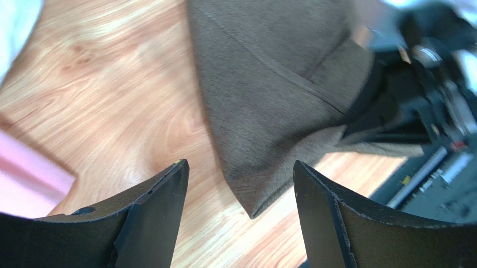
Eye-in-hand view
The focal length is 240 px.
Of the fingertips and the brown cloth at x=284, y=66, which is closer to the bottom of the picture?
The fingertips

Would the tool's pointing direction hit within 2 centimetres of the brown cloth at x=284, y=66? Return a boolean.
False

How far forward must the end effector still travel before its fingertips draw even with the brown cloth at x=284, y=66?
13.0 centimetres

